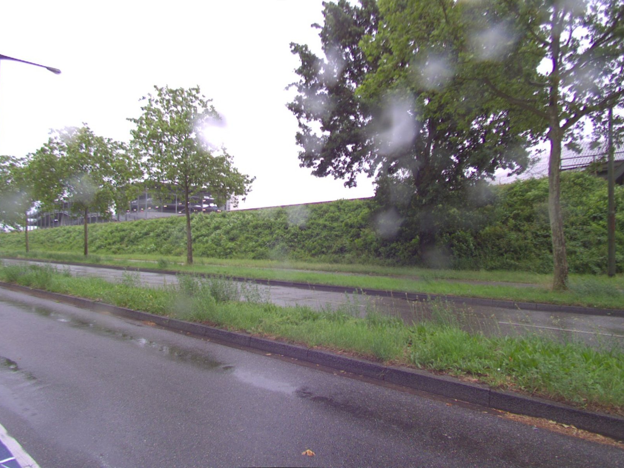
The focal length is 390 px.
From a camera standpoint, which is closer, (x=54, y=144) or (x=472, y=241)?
(x=472, y=241)

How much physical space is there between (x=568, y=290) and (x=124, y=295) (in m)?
11.1

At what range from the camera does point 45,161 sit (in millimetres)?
30027

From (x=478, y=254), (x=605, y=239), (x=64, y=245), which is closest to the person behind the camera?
(x=605, y=239)

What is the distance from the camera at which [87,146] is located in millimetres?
29827

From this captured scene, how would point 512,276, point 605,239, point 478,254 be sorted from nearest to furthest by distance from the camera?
point 512,276, point 605,239, point 478,254

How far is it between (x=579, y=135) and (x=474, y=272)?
9869mm

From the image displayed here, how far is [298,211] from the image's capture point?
39.3 m

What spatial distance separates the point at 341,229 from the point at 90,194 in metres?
20.0

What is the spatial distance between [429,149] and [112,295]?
20848mm

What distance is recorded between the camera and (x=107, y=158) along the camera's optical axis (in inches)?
1264

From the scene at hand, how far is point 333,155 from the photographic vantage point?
71.9 feet

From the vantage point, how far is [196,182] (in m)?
23.3

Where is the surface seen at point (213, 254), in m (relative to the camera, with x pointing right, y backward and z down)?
(-9.75, -37.65, 1.91)

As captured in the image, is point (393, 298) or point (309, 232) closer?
point (393, 298)

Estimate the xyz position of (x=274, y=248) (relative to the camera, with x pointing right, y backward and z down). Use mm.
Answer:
(-3451, -35471, 1286)

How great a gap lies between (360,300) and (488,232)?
16.6 m

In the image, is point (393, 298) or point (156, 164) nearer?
point (393, 298)

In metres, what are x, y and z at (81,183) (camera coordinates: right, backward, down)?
(-19.71, -31.88, -4.19)

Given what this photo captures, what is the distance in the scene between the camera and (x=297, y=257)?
3161 cm

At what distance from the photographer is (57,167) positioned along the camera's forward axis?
28.1 meters

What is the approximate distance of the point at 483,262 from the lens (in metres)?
23.0

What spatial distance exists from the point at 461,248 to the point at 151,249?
117ft
